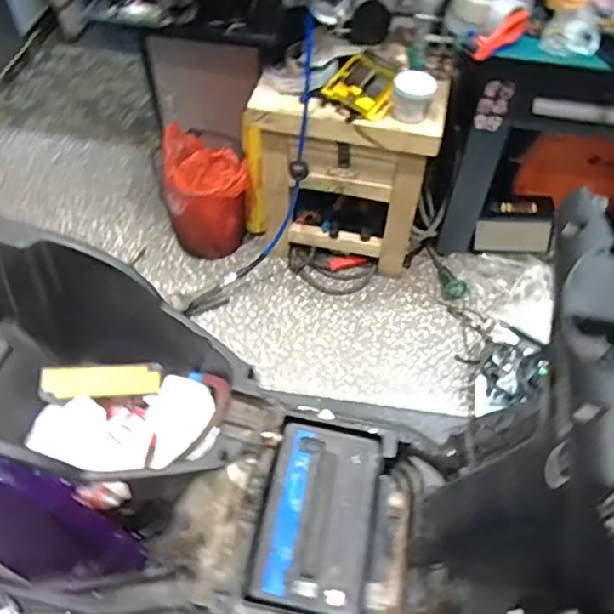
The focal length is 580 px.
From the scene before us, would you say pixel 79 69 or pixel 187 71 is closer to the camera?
pixel 187 71

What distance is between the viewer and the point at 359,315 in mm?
1718

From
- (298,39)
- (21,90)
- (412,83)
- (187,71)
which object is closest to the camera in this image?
(412,83)

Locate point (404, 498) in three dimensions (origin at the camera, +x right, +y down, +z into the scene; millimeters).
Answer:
(189, 373, 1120)

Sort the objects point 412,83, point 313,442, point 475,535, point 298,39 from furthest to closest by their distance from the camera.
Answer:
point 298,39
point 412,83
point 313,442
point 475,535

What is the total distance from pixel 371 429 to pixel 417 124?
2.166 feet

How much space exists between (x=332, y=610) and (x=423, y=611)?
0.654 ft

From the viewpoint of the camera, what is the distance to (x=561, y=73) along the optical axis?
119.7 centimetres

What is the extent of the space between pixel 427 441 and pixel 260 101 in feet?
2.834

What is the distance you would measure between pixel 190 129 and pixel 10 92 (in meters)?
1.004

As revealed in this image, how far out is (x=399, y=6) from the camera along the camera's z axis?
130.4cm

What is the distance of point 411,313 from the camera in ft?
5.650

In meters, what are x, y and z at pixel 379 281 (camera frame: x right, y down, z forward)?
(0.224, -0.080, 1.771)

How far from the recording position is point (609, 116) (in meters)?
1.355

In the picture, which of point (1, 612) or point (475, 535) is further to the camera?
point (1, 612)

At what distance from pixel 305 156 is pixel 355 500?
839mm

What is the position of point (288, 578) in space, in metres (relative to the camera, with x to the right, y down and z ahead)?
(-0.028, 0.418, 0.886)

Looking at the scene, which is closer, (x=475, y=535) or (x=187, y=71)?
(x=475, y=535)

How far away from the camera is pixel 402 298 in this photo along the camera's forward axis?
1.740 metres

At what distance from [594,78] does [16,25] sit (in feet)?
6.972

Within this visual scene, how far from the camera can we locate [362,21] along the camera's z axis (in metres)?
1.455

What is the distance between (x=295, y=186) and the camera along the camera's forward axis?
4.896ft

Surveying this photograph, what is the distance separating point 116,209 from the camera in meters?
1.907
